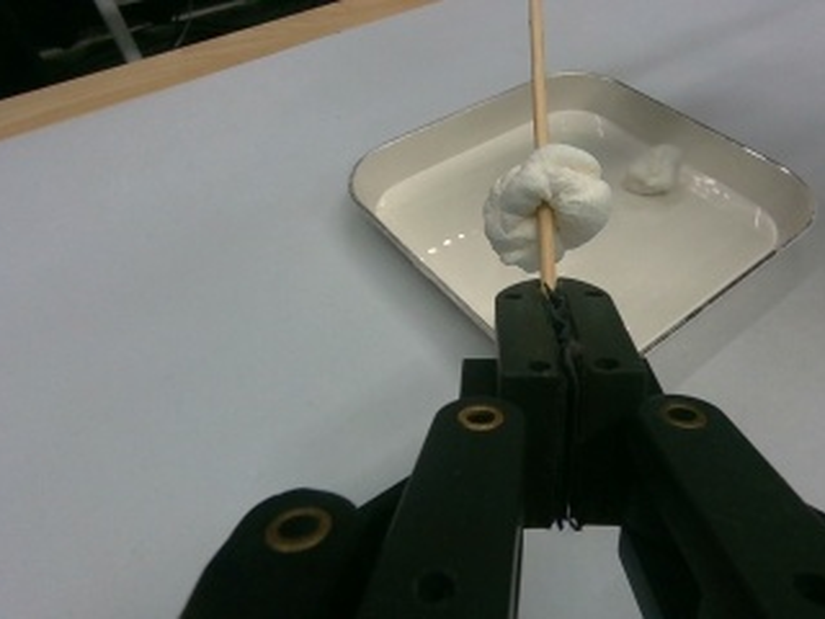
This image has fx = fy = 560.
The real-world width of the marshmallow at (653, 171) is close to two centimetres.
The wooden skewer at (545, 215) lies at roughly fourteen centimetres from the camera.
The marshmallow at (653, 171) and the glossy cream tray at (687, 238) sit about four centimetres from each other.
